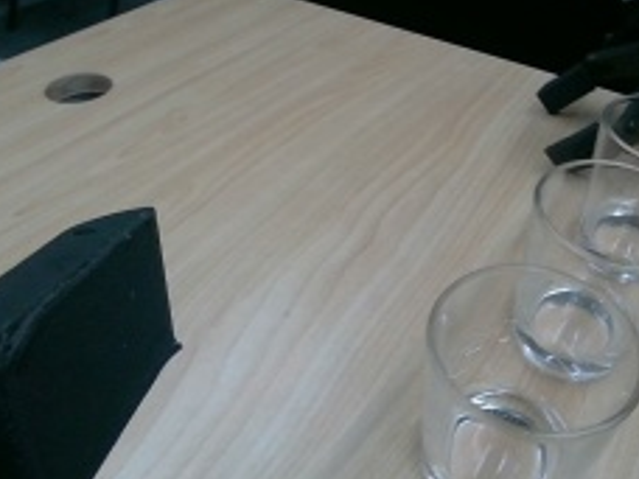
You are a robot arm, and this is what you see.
Looking through the camera, the spot at 79,51 is about 560 millimetres away.
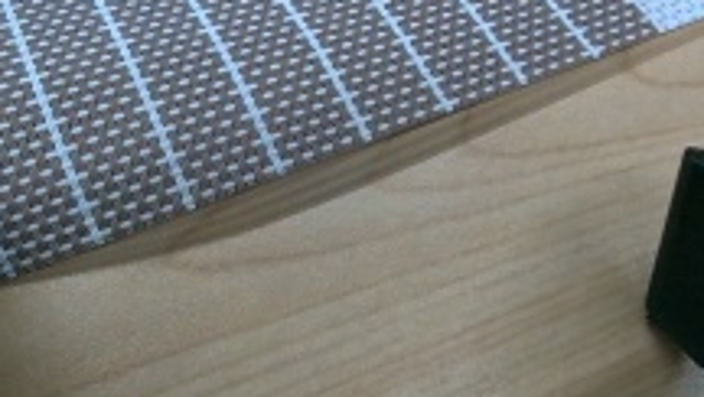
Looking through the camera, the spot at 73,349 is about 86 millimetres away.
